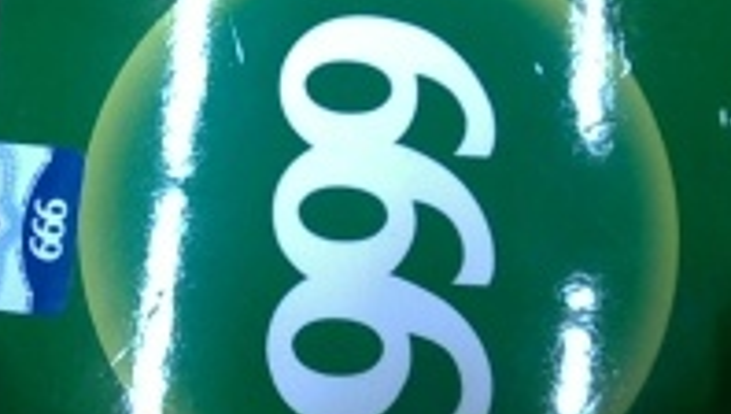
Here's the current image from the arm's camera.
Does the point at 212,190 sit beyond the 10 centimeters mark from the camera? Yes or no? No.
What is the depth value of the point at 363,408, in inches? 2.9 inches.
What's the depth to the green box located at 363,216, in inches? 3.0 inches.
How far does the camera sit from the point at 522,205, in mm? 77 millimeters.
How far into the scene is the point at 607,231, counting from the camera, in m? 0.078 meters.
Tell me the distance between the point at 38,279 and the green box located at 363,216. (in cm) 3.1 centimeters.
